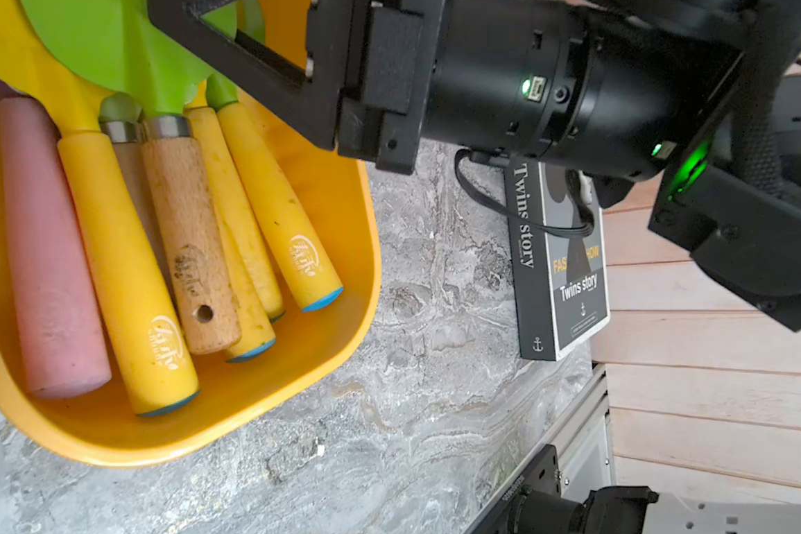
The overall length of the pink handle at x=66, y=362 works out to 3.9 inches.
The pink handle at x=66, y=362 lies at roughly 6.1 inches from the camera.
